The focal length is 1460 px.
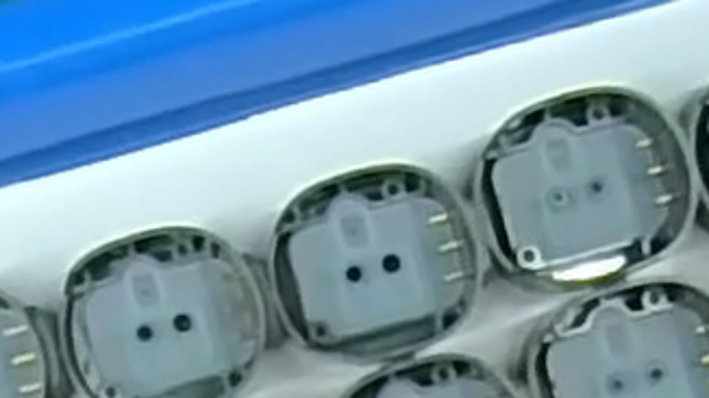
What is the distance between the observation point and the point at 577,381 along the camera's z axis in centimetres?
19.8

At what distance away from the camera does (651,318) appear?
0.655 ft

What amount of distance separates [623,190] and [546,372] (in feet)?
0.09

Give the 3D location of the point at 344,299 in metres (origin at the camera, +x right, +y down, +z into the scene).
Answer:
(-0.001, 0.013, 0.197)

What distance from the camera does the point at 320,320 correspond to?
19.7 cm

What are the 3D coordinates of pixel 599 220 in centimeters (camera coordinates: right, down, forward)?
(3.3, 0.3, 20.2)

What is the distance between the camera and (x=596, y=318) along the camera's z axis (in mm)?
199

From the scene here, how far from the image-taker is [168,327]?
0.20 metres

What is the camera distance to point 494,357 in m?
0.20

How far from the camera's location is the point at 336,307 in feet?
0.65

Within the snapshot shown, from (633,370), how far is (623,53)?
46mm

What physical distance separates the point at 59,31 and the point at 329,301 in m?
0.05

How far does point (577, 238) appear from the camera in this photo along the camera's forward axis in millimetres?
201

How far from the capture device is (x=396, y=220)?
198mm

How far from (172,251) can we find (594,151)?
0.192 ft

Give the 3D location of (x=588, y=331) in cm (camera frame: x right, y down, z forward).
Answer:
(3.1, 1.8, 19.9)
